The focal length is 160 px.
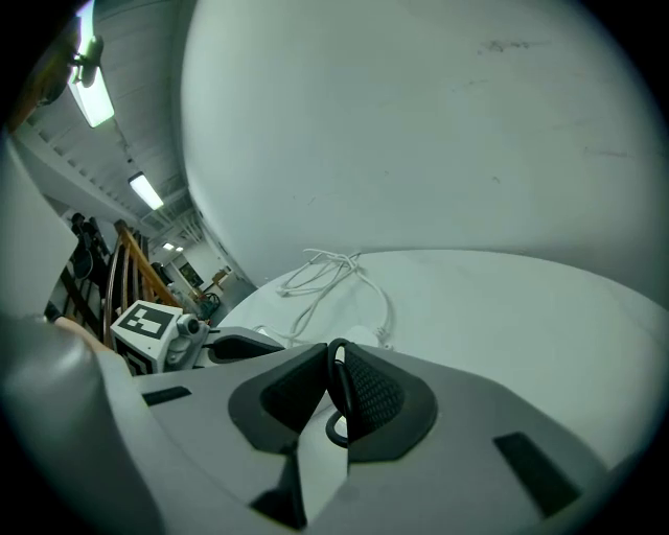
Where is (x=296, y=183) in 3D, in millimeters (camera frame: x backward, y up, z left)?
(-441, 252, 114)

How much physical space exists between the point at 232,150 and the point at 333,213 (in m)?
0.602

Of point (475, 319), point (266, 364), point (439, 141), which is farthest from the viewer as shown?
point (439, 141)

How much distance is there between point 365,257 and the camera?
0.404m

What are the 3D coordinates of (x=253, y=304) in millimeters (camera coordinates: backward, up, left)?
(-494, -131, 273)

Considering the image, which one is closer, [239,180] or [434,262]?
[434,262]

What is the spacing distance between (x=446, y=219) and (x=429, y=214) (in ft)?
0.113

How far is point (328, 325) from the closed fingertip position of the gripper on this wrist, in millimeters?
174

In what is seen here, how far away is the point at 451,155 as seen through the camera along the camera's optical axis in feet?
0.586

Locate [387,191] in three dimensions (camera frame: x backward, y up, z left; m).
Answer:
(-0.292, 0.150, -0.108)

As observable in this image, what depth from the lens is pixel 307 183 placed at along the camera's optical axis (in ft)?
1.353

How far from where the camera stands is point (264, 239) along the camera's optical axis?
3.055ft

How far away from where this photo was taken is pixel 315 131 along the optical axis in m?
0.291

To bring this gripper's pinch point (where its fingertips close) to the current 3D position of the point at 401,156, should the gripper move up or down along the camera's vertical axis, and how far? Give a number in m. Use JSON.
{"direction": "up", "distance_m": 0.244}

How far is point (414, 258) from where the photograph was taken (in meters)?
0.307

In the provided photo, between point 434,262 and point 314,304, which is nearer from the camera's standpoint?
point 434,262

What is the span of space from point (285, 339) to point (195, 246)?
5158 millimetres

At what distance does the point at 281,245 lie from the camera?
0.804 meters

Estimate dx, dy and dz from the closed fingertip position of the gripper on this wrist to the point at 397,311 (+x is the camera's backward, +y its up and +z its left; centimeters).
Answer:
(-12.1, -1.8, -10.5)

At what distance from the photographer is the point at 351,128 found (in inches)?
9.64

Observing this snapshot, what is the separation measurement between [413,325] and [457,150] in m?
0.268

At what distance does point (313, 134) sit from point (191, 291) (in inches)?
183.78

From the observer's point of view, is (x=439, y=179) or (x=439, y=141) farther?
(x=439, y=179)

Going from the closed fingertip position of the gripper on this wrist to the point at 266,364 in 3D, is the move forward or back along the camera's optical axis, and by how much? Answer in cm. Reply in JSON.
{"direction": "back", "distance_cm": 3.8}

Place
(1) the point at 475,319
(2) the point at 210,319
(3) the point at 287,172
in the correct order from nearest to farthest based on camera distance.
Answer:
(1) the point at 475,319, (3) the point at 287,172, (2) the point at 210,319

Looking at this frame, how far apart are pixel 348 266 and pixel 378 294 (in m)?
0.129

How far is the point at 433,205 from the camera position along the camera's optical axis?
249 mm
